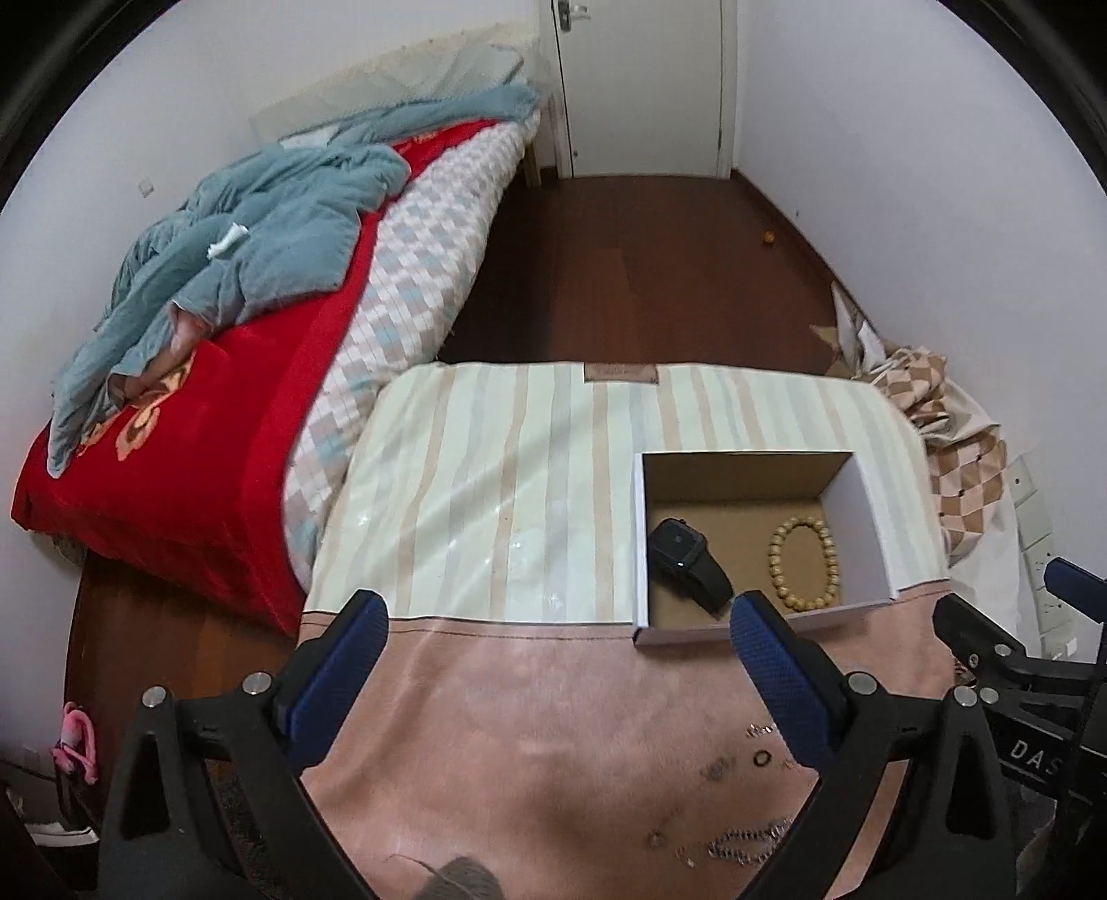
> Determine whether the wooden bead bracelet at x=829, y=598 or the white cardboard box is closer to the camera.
wooden bead bracelet
